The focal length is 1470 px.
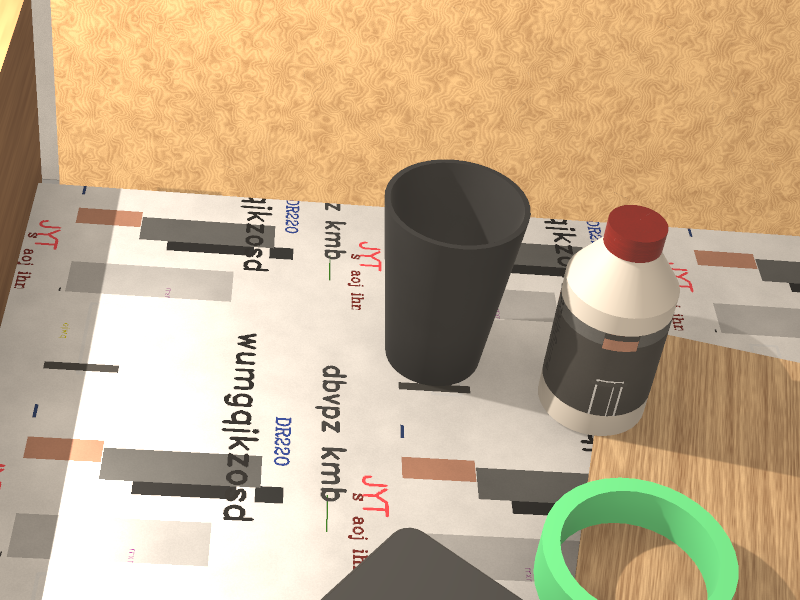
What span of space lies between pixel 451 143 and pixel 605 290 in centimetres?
40.7

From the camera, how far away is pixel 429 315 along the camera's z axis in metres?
0.757

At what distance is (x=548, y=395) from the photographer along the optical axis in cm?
78.3

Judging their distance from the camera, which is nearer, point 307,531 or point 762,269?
point 307,531

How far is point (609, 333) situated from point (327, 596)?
19.2 centimetres

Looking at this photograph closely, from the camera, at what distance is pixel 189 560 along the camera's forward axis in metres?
0.689

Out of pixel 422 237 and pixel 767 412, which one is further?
pixel 767 412

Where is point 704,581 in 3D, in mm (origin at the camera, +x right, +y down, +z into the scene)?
(147, 136, 712)

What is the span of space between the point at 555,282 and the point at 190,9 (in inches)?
13.56

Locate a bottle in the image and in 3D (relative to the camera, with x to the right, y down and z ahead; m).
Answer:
[610,326], at (0.105, 0.013, 0.730)

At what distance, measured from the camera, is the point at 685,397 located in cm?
80.9

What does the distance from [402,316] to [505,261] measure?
65 millimetres

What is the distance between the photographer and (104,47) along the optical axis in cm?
104.8

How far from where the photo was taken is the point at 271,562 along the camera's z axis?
69.4 centimetres

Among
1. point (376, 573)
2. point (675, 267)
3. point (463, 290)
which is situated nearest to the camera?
point (376, 573)

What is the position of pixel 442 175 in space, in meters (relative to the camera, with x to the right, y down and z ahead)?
(0.023, -0.066, 0.778)

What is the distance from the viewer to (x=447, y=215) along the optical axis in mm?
793

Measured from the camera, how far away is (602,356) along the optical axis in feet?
2.437
